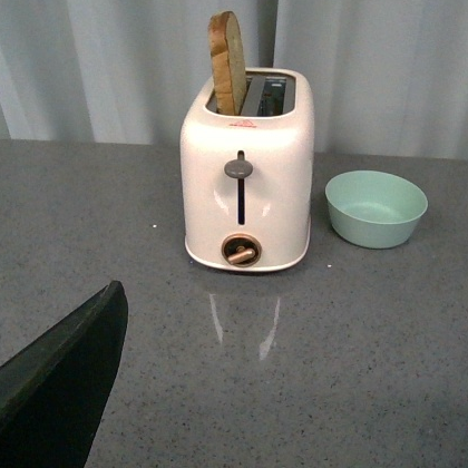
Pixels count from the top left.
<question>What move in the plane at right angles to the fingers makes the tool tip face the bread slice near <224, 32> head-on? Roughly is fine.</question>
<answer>Left 4cm, then up 0cm.</answer>
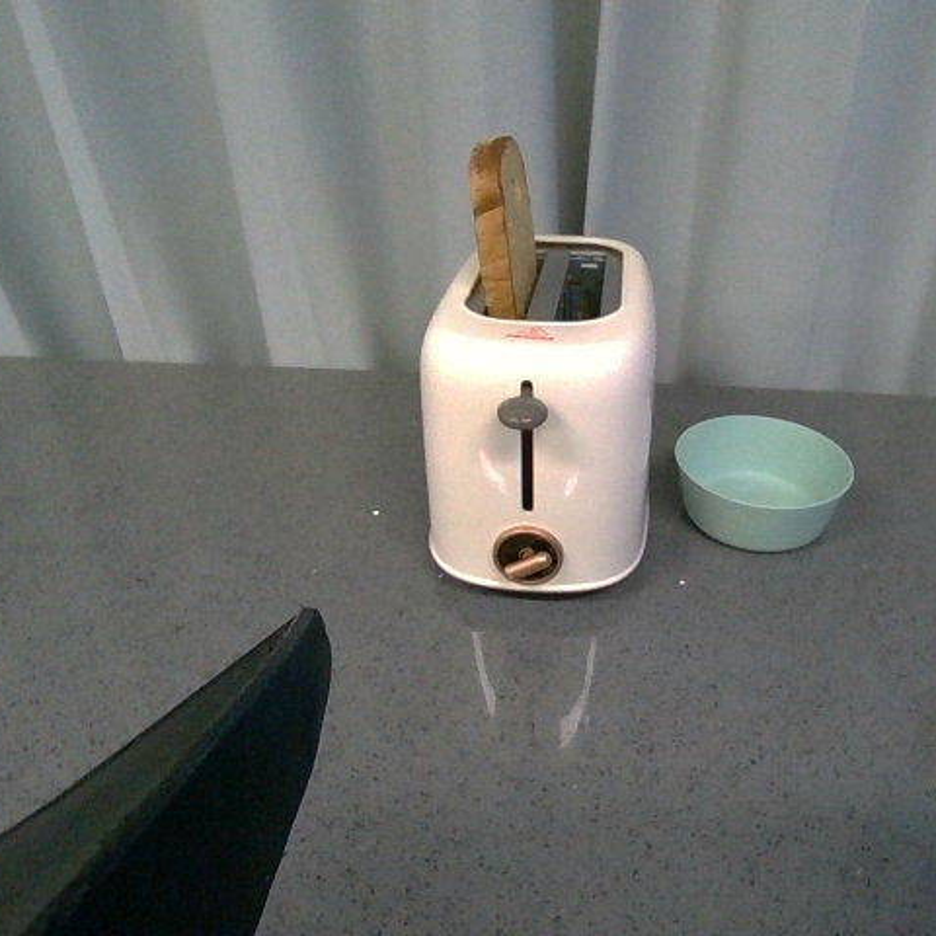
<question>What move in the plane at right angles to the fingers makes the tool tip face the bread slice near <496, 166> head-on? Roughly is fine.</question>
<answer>Left 4cm, then up 1cm.</answer>
